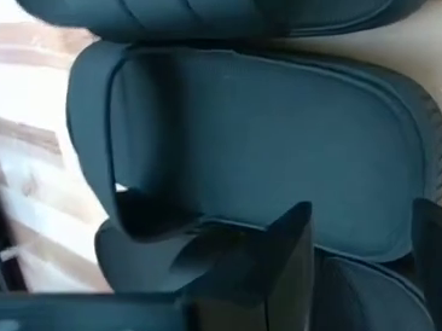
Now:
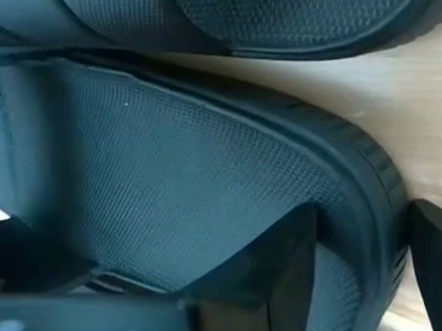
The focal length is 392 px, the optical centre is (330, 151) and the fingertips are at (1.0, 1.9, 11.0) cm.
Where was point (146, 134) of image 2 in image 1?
[242, 100]
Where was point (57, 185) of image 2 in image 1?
[166, 158]
